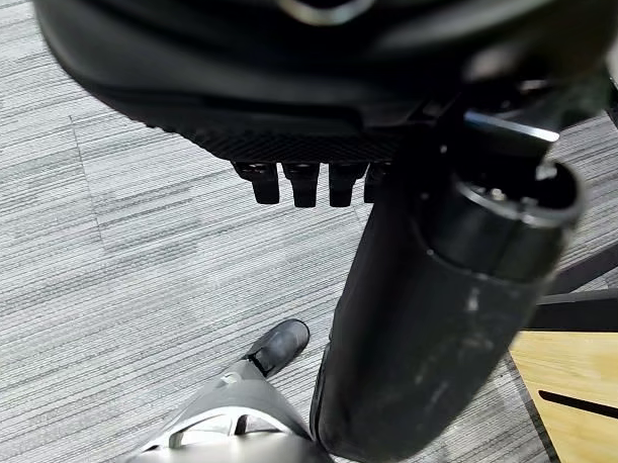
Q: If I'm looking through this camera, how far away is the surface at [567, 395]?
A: The depth is 43.0 centimeters.
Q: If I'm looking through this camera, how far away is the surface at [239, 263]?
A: The depth is 62.0 centimeters.
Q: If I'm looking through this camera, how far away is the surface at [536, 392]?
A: The depth is 50.5 centimeters.
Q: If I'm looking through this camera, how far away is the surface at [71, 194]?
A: The depth is 64.5 centimeters.
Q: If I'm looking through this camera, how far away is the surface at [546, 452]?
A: The depth is 55.9 centimeters.
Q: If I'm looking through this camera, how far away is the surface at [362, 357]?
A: The depth is 6.4 centimeters.
